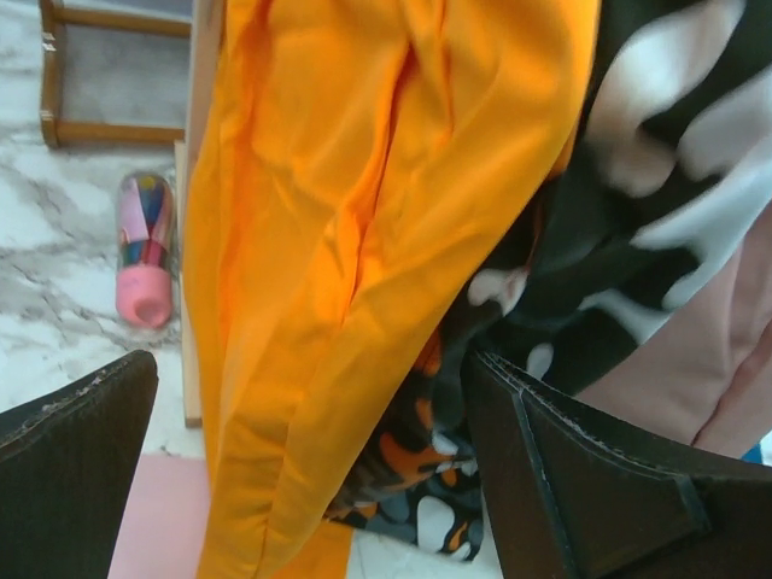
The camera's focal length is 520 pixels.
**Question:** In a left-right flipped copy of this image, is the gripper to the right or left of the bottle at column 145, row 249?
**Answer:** left

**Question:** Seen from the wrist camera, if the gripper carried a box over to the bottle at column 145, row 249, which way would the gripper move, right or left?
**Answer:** left

